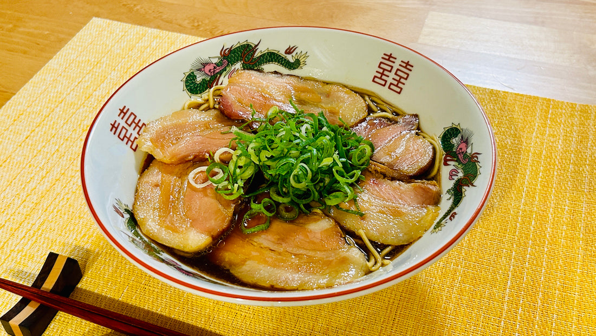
Is the surface at <337, 196> at a shallower depth than the surface at <321, 48>? Reply YES or NO.
YES
how much further is the surface at <582, 125> than the sliced chashu pork at <291, 255> from the cam
Use a full sentence.
Behind the sliced chashu pork at <291, 255>, at a greater camera distance, sits the surface at <582, 125>, by 3.0 in.
Estimate, in the real 3D scene, the distance from the surface at <28, 136> to the surface at <321, 48>. Use a full sentence.
The actual distance between the surface at <28, 136> and the surface at <321, 48> is close to 7.5 in.
dist the surface at <582, 125> to the sliced chashu pork at <291, 255>? Use a full sentence.
The vector from the surface at <582, 125> to the sliced chashu pork at <291, 255> has a length of 7.9 in.
